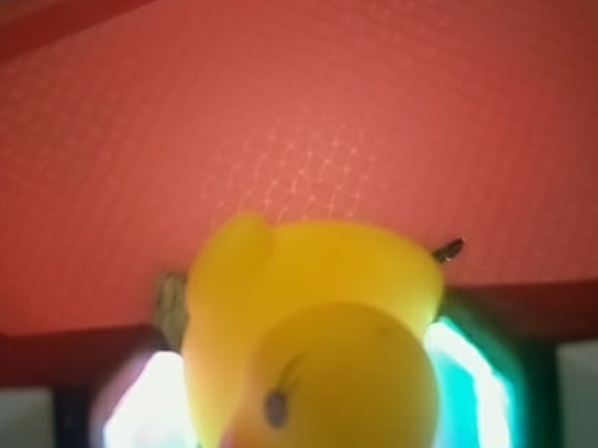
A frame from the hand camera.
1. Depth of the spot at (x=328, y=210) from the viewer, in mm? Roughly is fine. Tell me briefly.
Around 188 mm.
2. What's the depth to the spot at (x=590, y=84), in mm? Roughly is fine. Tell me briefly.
Maybe 192 mm.
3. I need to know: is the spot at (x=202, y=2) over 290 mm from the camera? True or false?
False
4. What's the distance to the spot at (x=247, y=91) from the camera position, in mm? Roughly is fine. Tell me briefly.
Estimated at 191 mm.
